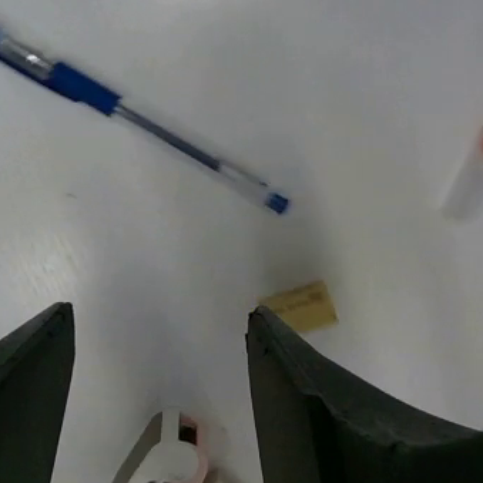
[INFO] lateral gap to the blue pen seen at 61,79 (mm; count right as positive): -44
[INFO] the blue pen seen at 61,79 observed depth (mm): 228
